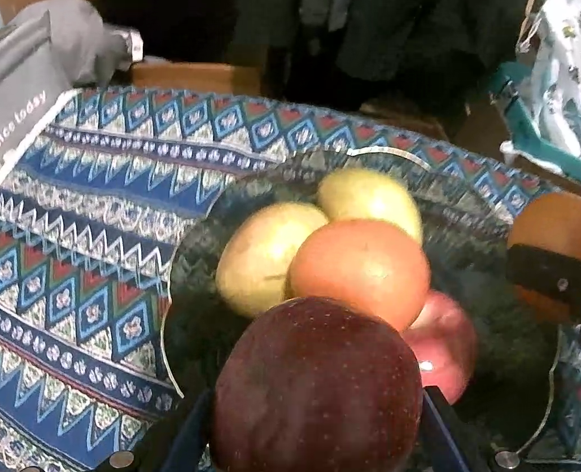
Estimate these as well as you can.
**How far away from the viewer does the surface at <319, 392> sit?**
around 7.7 cm

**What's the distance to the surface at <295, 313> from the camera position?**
around 9.8 cm

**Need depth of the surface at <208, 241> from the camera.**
around 21.4 cm

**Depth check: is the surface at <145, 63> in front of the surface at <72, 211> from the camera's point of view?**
no

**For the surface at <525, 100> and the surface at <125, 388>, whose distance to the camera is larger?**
the surface at <525, 100>

